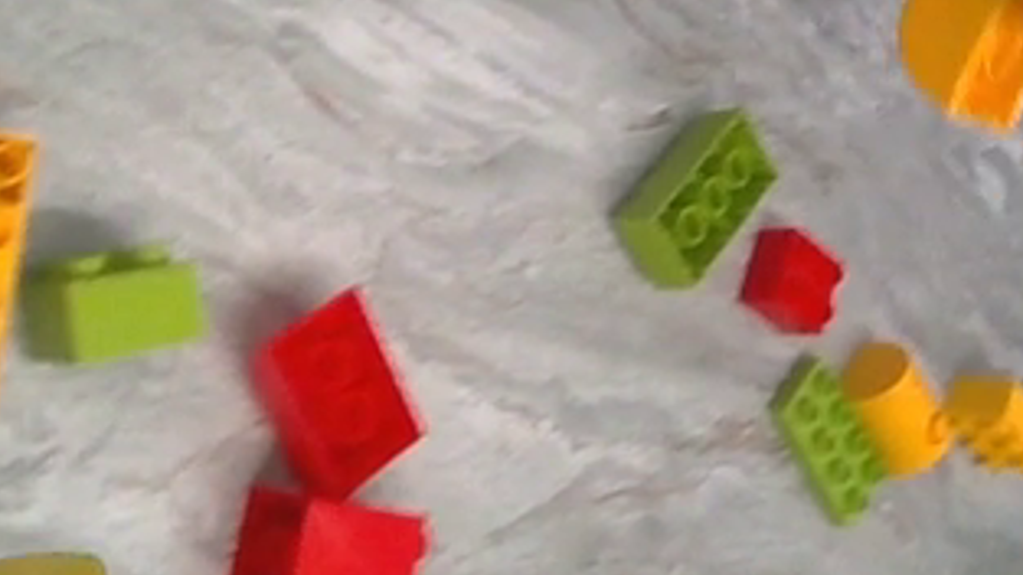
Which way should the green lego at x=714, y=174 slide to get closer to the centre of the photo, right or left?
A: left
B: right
A
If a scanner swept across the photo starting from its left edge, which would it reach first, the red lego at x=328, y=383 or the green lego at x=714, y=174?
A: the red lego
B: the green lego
A
